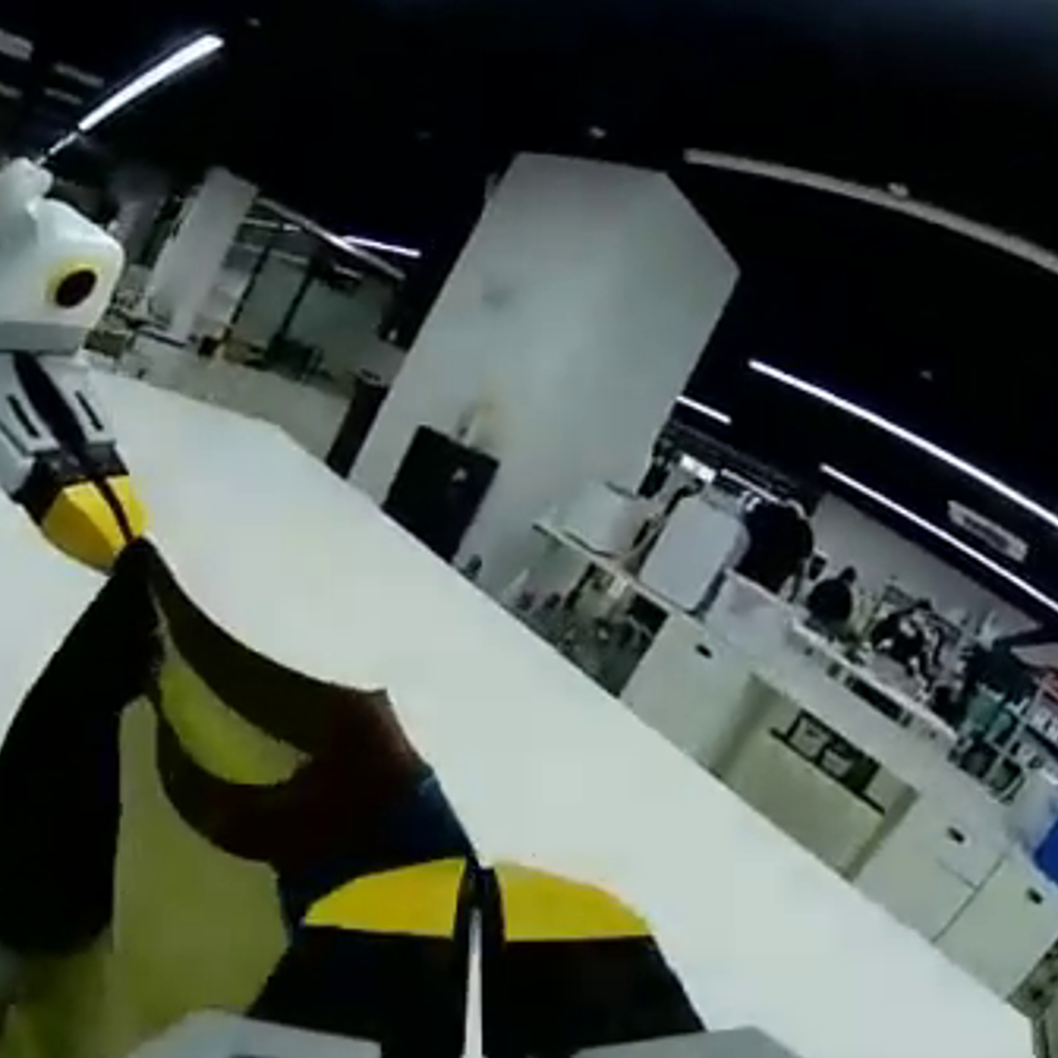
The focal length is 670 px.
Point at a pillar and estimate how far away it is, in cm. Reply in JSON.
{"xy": [562, 341], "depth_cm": 276.4}
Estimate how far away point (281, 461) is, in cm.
158.7
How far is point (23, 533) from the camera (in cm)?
63.7
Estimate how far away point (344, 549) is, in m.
1.18
